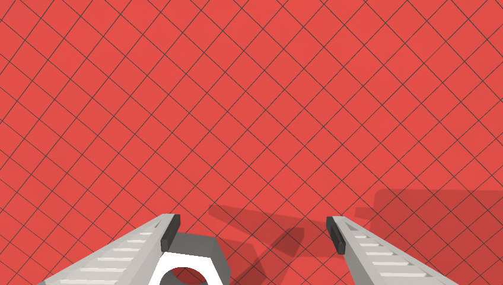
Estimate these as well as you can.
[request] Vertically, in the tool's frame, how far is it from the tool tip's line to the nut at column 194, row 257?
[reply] 1.6 cm down.
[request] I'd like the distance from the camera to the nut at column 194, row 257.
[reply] 12.2 cm.
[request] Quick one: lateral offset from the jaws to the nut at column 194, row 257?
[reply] 2.4 cm left.
